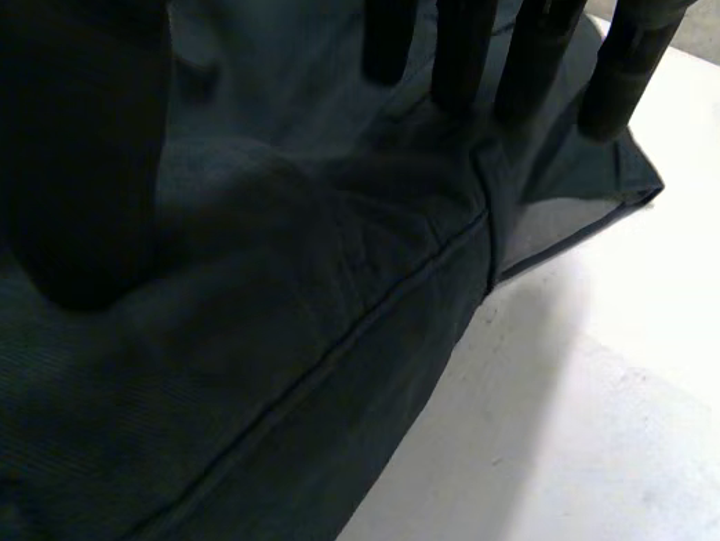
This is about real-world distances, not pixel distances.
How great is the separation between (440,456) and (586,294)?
101 mm

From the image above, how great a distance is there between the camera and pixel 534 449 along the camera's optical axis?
0.153 meters

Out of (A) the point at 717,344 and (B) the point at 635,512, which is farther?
(A) the point at 717,344

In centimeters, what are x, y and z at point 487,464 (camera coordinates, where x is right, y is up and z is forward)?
(3.5, -5.2, 14.7)

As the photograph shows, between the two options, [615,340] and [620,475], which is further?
[615,340]

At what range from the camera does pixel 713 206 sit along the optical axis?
0.290 metres

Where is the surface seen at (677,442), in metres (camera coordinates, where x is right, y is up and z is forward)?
(0.098, -0.053, 0.165)

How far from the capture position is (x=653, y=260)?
238 millimetres

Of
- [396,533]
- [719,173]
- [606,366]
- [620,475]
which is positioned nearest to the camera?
[396,533]

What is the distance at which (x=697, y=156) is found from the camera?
33.9 centimetres

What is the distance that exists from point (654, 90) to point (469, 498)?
16.36 inches

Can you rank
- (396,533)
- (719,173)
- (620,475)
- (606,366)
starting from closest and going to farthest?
(396,533) → (620,475) → (606,366) → (719,173)

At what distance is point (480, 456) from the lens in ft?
0.487

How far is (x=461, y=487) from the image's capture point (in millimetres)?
141

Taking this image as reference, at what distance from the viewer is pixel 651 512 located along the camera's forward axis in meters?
0.146

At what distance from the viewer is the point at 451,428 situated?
6.04 inches

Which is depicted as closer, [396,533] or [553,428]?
[396,533]

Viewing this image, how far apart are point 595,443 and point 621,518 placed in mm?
22

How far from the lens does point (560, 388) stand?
172 millimetres

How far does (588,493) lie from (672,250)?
14.9 cm

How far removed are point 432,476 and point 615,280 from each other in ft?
0.418

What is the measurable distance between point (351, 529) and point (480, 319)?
0.086m

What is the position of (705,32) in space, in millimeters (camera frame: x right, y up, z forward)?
(374, 257, 562)
